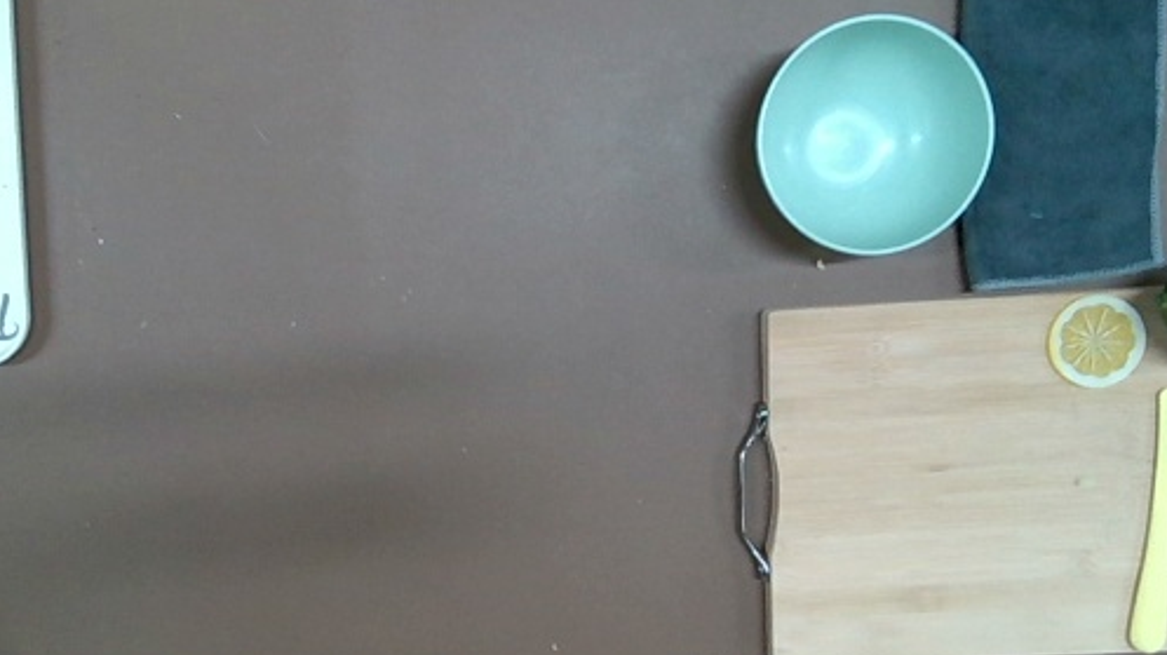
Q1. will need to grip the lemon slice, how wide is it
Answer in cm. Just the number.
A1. 5.9

